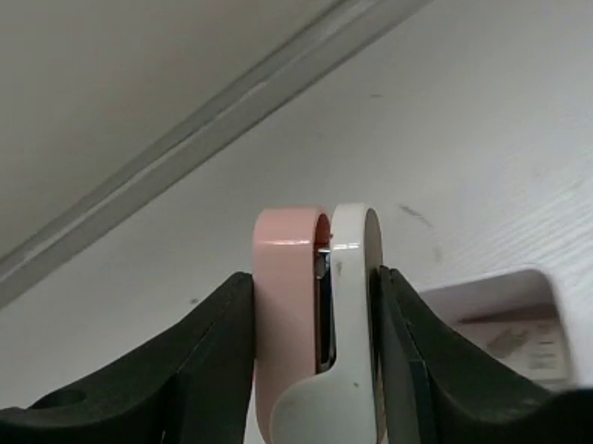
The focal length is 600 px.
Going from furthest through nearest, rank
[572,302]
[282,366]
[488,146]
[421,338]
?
[488,146] > [572,302] > [282,366] > [421,338]

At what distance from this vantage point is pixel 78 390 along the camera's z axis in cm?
8.1

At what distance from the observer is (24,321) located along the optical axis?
0.490 m

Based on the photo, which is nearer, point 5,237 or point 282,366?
point 282,366

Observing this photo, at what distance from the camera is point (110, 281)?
0.459 metres

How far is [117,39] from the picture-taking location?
379 mm

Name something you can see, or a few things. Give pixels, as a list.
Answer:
- organiser [505, 300]

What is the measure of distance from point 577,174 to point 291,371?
0.252 meters

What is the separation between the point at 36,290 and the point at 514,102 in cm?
39.0

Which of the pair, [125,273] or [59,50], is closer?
[59,50]

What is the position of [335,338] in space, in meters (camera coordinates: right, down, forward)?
(0.009, 0.027, 0.138)

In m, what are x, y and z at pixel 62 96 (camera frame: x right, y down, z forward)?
(-0.155, -0.083, 0.401)

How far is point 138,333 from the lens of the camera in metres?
0.437

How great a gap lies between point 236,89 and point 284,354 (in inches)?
13.57

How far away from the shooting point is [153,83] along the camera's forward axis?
1.404 feet

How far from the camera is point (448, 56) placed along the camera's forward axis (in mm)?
373

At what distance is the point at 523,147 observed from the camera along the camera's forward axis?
340 millimetres

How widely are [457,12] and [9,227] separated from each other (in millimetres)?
389
